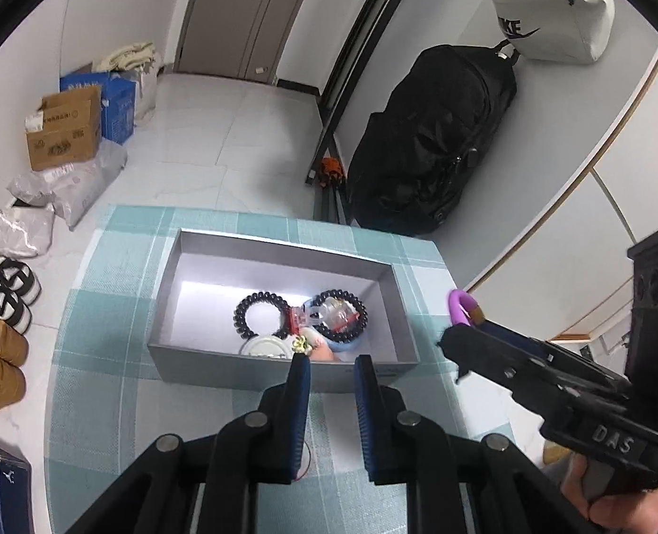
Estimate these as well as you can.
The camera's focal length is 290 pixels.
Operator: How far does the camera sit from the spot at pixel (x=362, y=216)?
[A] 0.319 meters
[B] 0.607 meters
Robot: B
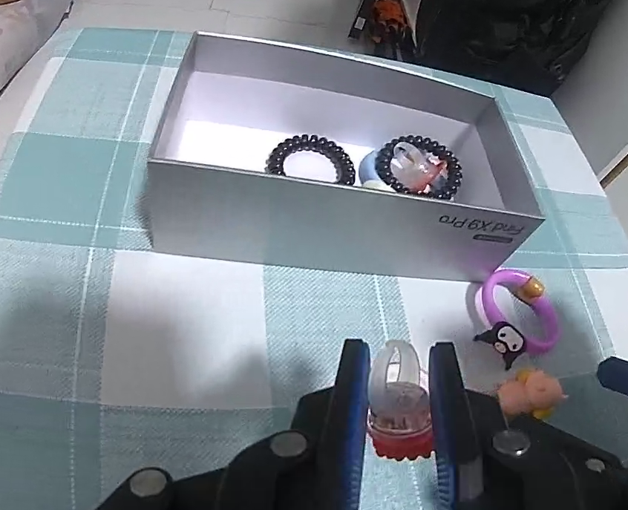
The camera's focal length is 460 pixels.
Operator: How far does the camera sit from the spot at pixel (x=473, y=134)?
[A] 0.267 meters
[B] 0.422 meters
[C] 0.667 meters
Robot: A
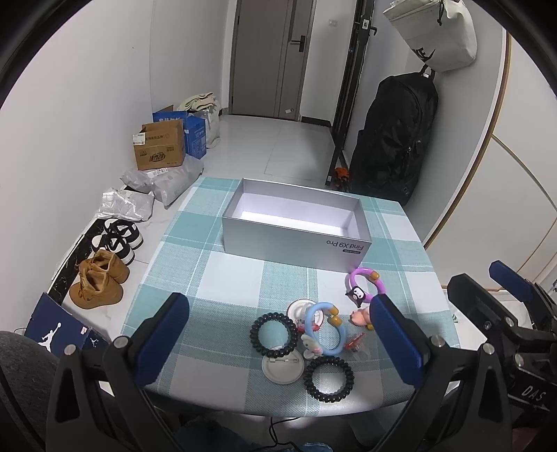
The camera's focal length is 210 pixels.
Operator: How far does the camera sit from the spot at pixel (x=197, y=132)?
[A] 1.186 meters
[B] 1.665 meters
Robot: A
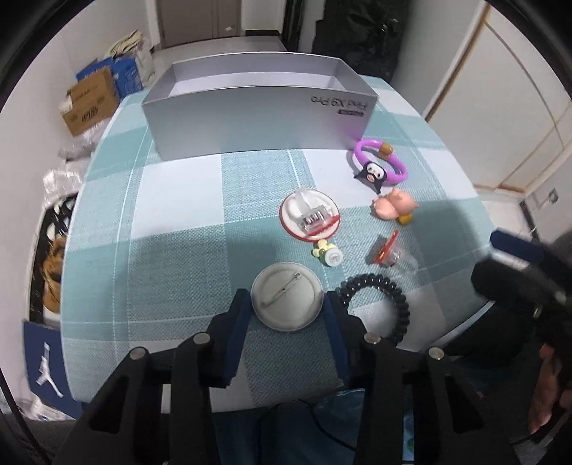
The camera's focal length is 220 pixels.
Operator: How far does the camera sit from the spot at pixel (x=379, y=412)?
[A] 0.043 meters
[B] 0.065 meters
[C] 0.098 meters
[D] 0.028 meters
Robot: A
